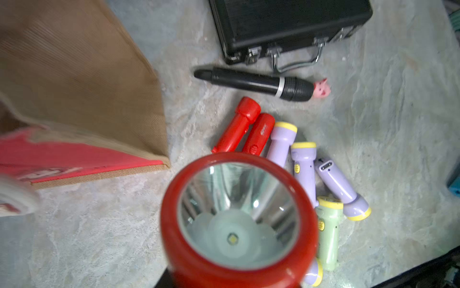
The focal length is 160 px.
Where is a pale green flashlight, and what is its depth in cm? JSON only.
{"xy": [329, 209], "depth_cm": 30.4}
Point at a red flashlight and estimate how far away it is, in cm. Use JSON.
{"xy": [264, 124], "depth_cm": 30.9}
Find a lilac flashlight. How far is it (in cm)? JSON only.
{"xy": [357, 209], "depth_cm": 30.8}
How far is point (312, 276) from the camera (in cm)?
29.4
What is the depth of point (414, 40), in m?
0.386
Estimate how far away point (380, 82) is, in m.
0.371
